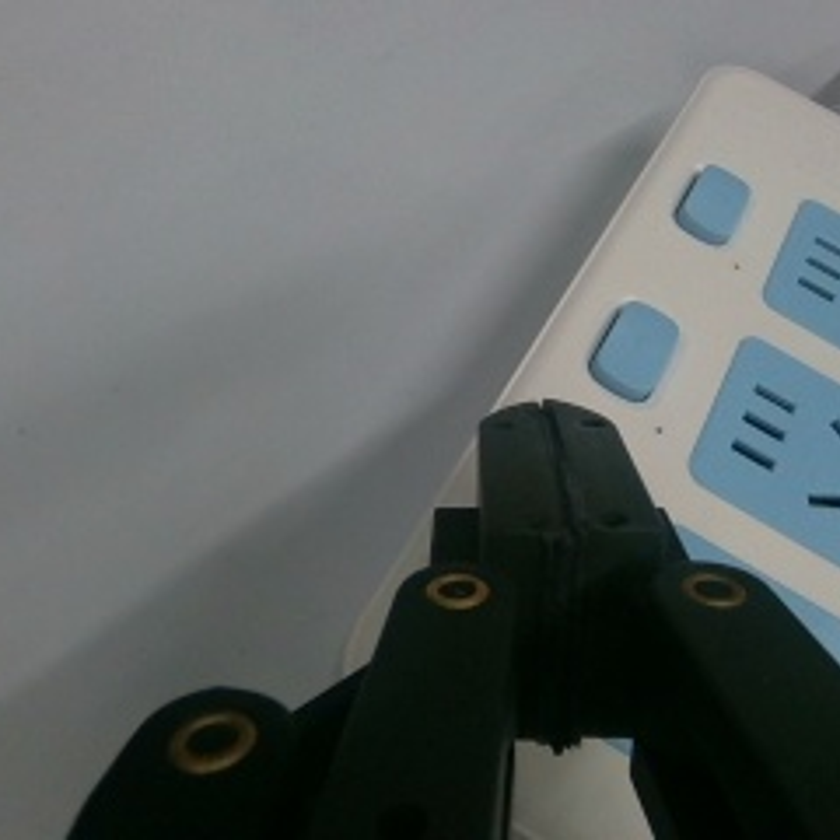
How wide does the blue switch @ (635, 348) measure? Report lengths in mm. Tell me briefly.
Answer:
The breadth of the blue switch @ (635, 348) is about 11 millimetres.
